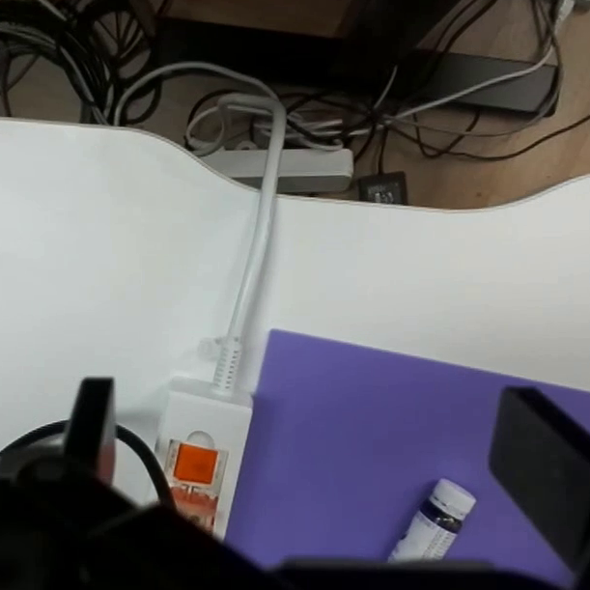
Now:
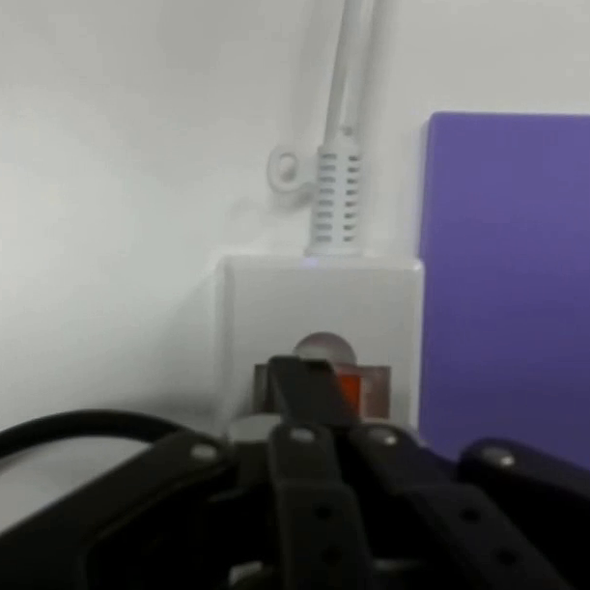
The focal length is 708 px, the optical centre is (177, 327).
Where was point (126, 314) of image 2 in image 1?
[121, 395]
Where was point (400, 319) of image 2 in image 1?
[236, 430]
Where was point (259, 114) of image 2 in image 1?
[199, 314]
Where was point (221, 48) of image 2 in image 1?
[186, 280]
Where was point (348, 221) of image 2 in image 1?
[228, 379]
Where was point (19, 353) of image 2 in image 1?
[68, 404]
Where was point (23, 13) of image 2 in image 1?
[96, 248]
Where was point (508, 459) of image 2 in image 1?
on the gripper
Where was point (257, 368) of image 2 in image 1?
[170, 441]
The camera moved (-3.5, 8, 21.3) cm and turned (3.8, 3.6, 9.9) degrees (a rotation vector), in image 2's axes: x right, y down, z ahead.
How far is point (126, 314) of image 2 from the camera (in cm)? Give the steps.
Match in image 1: (121, 395)
Lens distortion: small
With the camera's turn undone = (121, 395) rotated by (-3.8, -3.6, -9.9) degrees = (92, 456)
Parallax in y = 456 - 314 = 142 px
Pixels from centre = 456 - 327 = 129 px
Depth = (focal length * move down - pixels from centre * move ahead) / parallax = (708 * 8 - 129 * 21.3) / 142 = (5664 - 2747.7) / 142 = 2916.3 / 142 = 20.5 cm
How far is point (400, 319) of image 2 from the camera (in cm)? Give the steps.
Match in image 1: (236, 430)
Lens distortion: small
With the camera's turn undone = (236, 430) rotated by (-3.8, -3.6, -9.9) degrees = (213, 470)
Parallax in x = 213 - 400 = -187 px
Pixels from centre = 213 - 177 = 36 px
Depth = (focal length * move right - pixels from centre * move ahead) / parallax = (708 * (-3.5) - 36 * 21.3) / (-187) = (-2478 - 766.8) / (-187) = -3244.8 / (-187) = 17.4 cm
